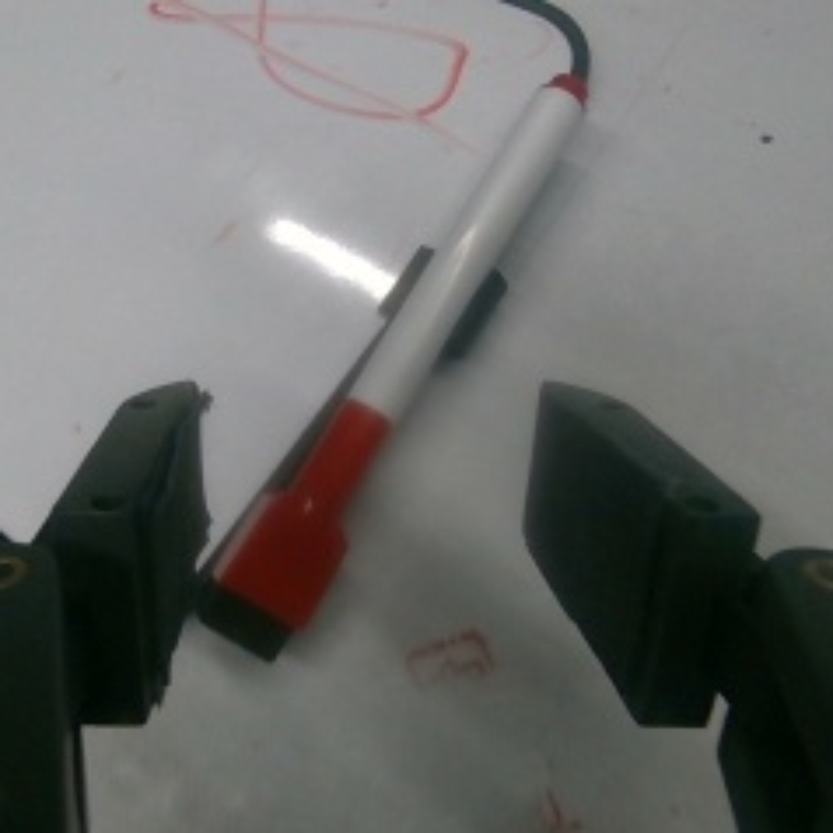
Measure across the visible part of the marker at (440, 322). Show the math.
Actual span ≈ 12.2 cm
Edge pixels: (232, 635), (584, 108)
Apparent span = √((584 − 232)² + (635 − 108)²) = 634 px
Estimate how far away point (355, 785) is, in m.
0.124
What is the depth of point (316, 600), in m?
0.128
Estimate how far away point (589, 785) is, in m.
0.117
